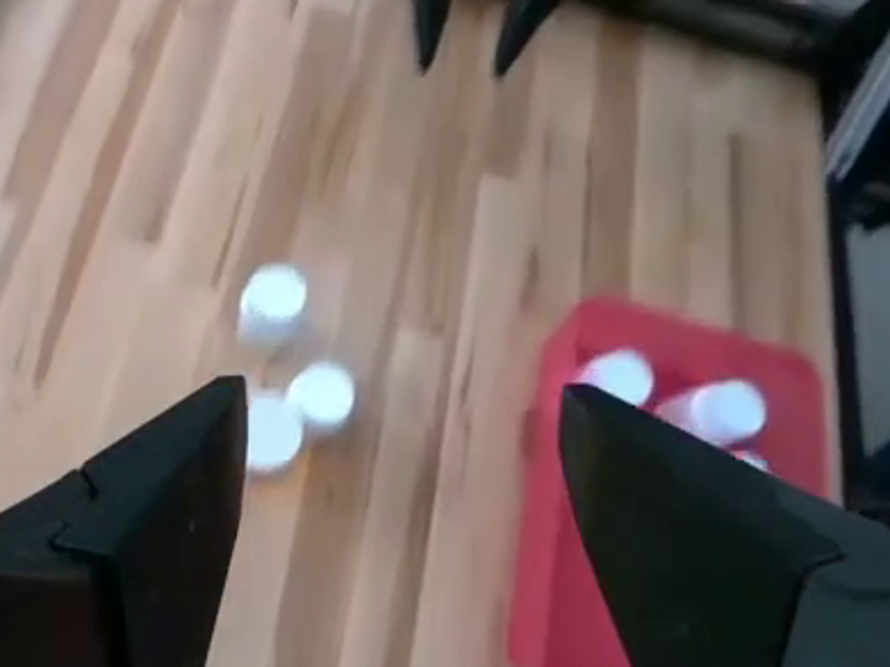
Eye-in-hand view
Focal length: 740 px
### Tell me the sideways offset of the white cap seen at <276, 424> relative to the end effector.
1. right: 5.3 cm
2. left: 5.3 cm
2

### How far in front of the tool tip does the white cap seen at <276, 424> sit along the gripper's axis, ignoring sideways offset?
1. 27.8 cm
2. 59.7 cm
1

